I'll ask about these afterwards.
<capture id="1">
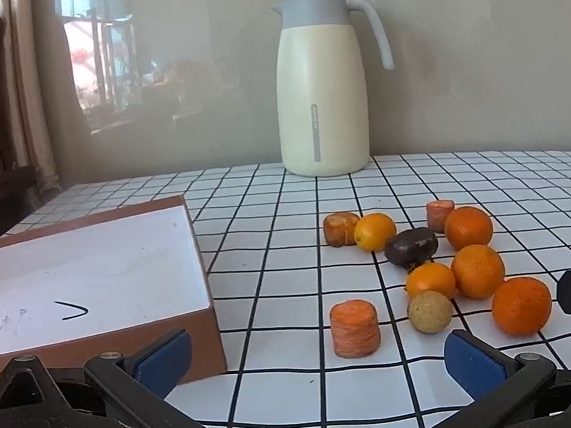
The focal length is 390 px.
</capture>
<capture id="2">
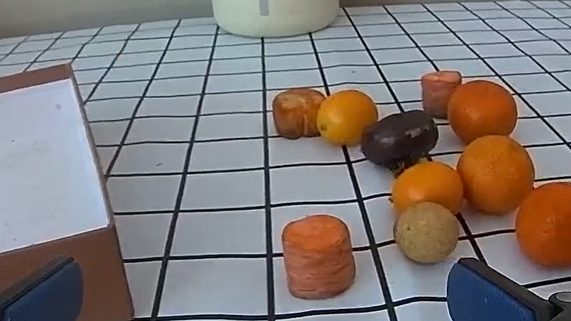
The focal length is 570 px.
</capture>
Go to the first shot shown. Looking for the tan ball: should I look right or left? Right.
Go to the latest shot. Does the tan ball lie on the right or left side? Right.
